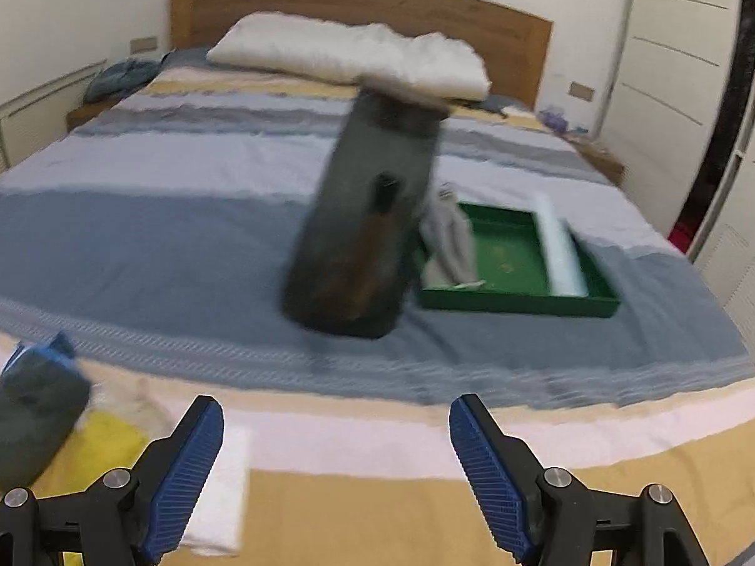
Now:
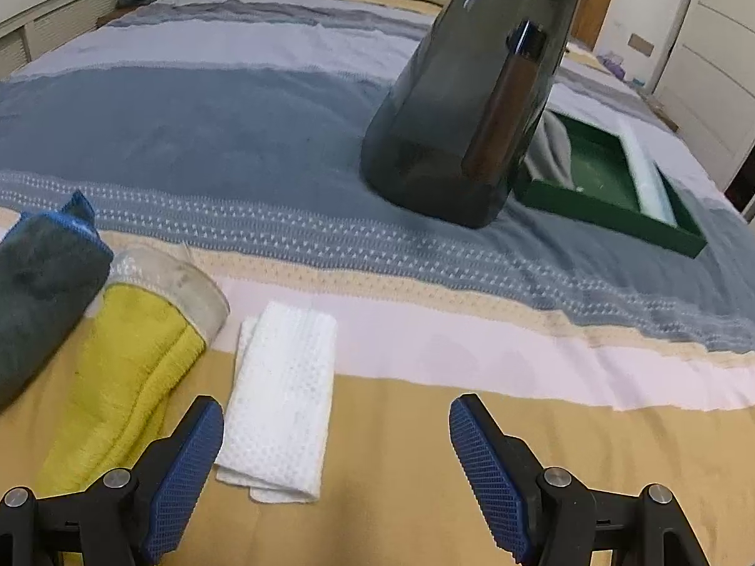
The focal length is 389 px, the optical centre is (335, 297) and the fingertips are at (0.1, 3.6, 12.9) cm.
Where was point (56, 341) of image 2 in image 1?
[56, 447]
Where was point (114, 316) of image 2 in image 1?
[95, 432]
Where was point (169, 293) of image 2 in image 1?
[131, 417]
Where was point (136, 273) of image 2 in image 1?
[109, 398]
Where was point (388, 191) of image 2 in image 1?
[299, 314]
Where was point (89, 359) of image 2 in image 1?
[80, 461]
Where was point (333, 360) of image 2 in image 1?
[248, 459]
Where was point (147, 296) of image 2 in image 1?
[117, 419]
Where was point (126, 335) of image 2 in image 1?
[104, 445]
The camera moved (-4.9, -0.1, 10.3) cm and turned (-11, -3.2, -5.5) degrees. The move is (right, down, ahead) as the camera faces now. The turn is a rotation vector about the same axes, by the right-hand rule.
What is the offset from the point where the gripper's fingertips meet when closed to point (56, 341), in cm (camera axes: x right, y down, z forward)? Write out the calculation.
Match in image 1: (56, 447)
Lens distortion: too large to triangulate
Depth ≈ 21.7 cm
Right of the camera ≈ -19.3 cm
Down from the camera ≈ 3.1 cm
From the fingertips = (right, down, depth) − fingertips = (-19.3, 3.1, 21.7) − (0.1, 3.6, 12.9) = (-19.4, -0.5, 8.8) cm
Is that point where the fingertips would close? no
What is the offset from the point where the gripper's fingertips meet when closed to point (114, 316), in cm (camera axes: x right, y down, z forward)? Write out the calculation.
Match in image 1: (95, 432)
Lens distortion: too large to triangulate
Depth ≈ 21.5 cm
Right of the camera ≈ -13.8 cm
Down from the camera ≈ 1.2 cm
From the fingertips = (right, down, depth) − fingertips = (-13.8, 1.2, 21.5) − (0.1, 3.6, 12.9) = (-13.9, -2.4, 8.6) cm
Is that point where the fingertips would close? no
